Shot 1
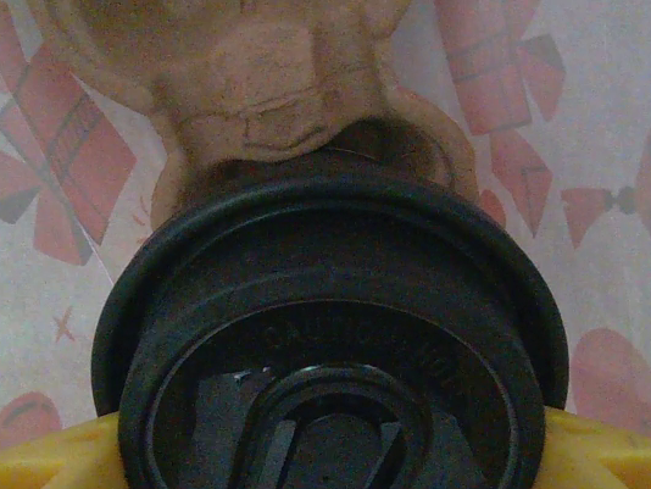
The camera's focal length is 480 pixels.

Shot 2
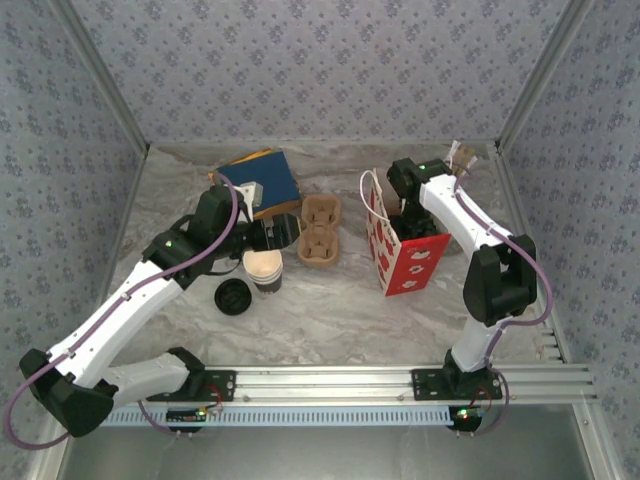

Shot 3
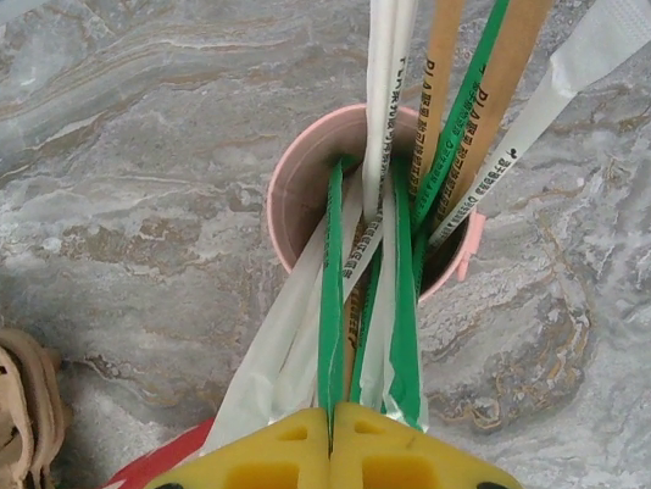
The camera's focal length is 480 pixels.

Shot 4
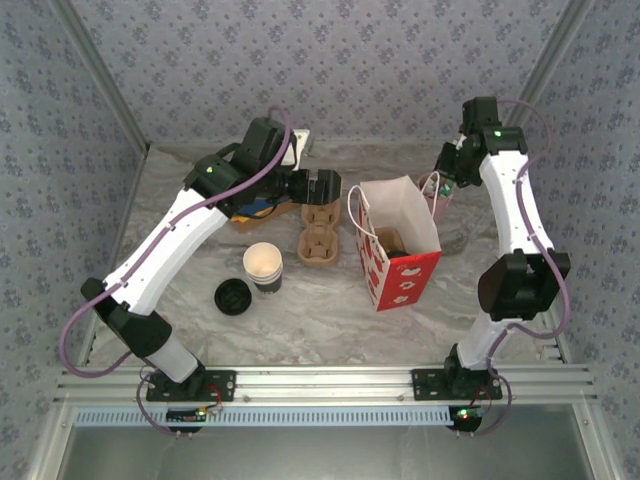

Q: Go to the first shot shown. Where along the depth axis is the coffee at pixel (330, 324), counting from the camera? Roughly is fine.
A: The distance from the camera to the coffee at pixel (330, 324) comes out to 7 cm.
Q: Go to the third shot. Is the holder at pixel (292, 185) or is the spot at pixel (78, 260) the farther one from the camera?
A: Looking at the holder at pixel (292, 185) and the spot at pixel (78, 260), the one further back is the spot at pixel (78, 260).
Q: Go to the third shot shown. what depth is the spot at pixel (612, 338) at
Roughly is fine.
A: The z-distance from the camera to the spot at pixel (612, 338) is 29 cm.
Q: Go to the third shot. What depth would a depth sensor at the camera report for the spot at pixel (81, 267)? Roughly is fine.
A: The estimated depth of the spot at pixel (81, 267) from the camera is 37 cm.
